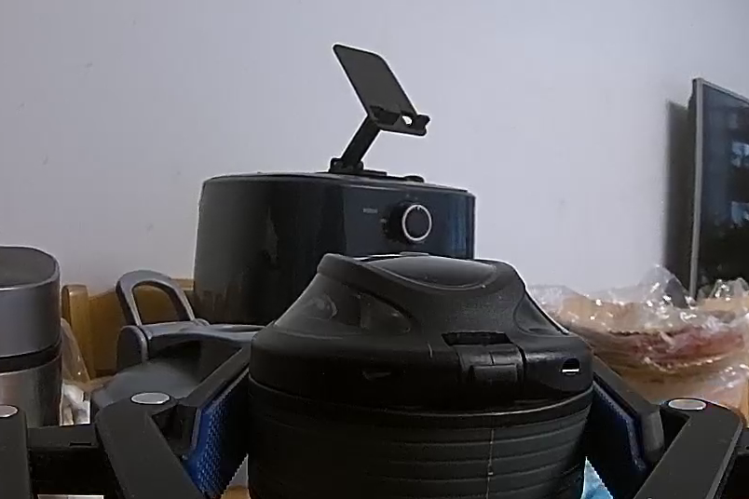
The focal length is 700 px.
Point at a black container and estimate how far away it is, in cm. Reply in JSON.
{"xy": [417, 383], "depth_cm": 10.1}
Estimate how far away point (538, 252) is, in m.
1.378
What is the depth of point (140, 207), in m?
0.902
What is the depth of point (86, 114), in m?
0.852
